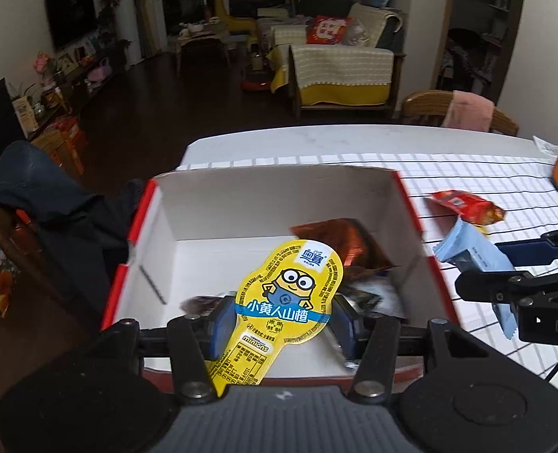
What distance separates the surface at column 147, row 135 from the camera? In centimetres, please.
About 202.1 cm from the camera.
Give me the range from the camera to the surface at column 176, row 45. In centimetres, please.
I'd estimate 262.3 cm.
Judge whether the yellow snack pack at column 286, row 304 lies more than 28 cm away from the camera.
No.
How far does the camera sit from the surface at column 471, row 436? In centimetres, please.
The camera is 3.6 cm from the surface at column 471, row 436.
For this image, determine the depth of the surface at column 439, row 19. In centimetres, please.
The camera is 154.8 cm from the surface at column 439, row 19.
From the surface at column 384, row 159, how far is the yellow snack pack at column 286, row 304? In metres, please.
I'd say 0.437 m.
